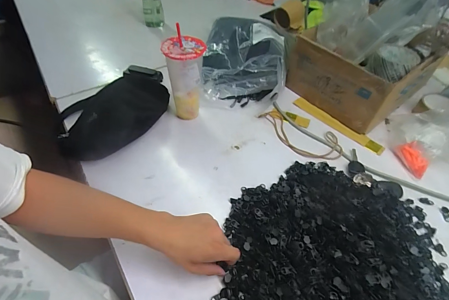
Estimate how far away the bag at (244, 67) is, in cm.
71.3
